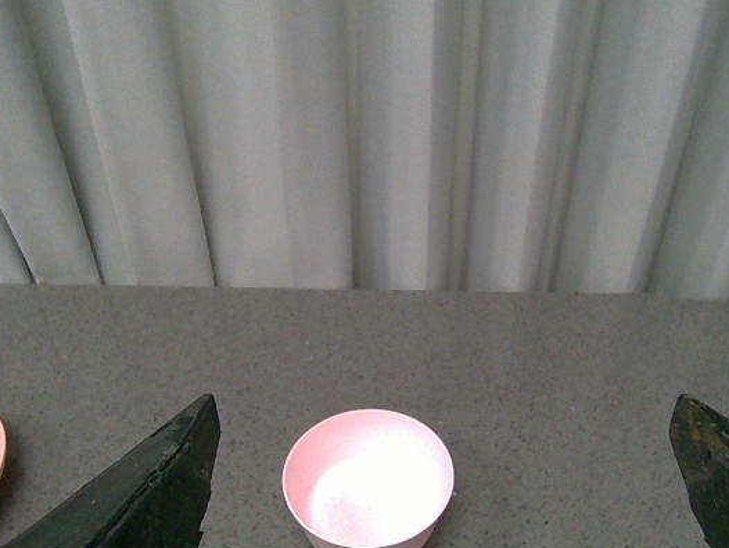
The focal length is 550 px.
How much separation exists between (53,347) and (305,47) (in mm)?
413

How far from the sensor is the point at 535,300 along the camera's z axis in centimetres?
66.8

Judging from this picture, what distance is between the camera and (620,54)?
0.578 m

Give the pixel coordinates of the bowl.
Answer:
(361, 541)

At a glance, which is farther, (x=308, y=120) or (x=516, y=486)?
(x=308, y=120)

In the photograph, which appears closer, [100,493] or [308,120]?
[100,493]

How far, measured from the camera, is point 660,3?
53.2 centimetres

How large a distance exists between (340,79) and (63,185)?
34.0cm

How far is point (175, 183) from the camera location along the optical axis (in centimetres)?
63.0

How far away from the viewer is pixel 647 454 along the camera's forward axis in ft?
1.481

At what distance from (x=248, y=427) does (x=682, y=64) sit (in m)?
0.555

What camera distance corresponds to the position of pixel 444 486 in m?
0.390

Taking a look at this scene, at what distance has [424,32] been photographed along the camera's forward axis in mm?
541

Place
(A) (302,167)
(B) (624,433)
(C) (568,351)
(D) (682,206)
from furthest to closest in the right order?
(D) (682,206)
(A) (302,167)
(C) (568,351)
(B) (624,433)

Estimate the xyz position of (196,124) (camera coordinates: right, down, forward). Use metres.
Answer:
(-0.184, -0.164, 0.616)

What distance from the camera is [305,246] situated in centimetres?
67.1

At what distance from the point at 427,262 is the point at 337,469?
311 mm

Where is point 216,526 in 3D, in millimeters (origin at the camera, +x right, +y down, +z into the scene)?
(-109, 187, 409)
